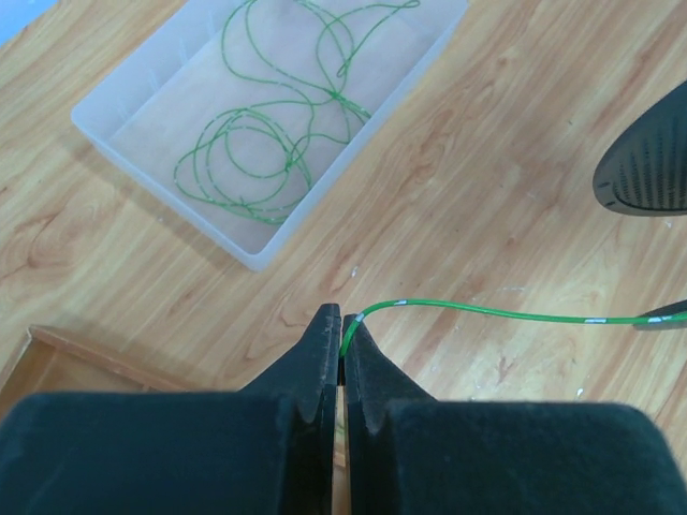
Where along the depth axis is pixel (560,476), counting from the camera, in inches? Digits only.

1.2

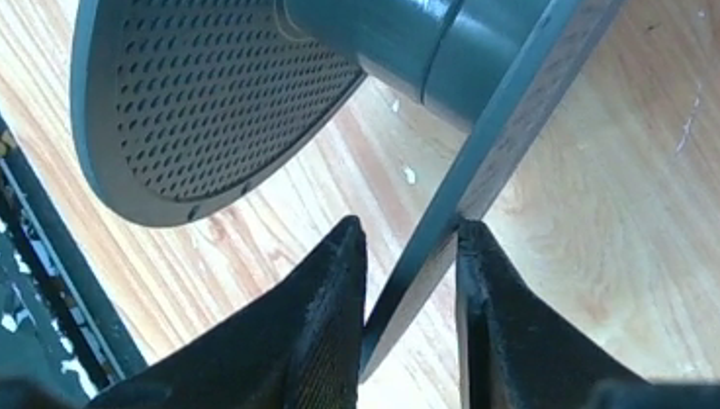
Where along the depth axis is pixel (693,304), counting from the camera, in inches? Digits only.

11.7

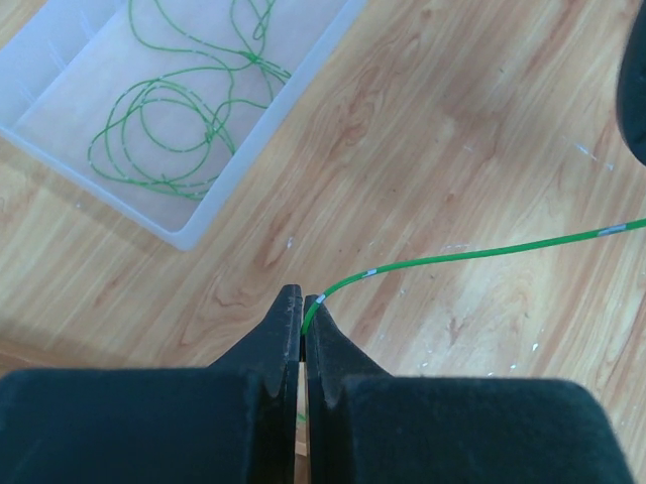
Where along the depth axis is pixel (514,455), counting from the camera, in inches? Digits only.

1.2

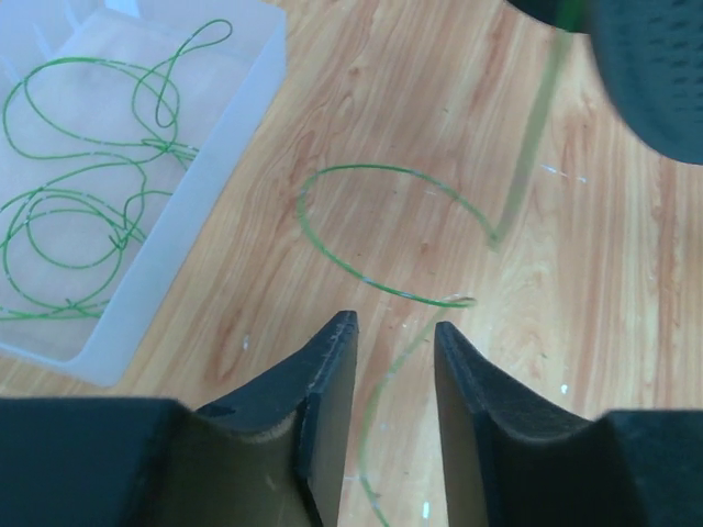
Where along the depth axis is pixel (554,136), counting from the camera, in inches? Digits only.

16.5

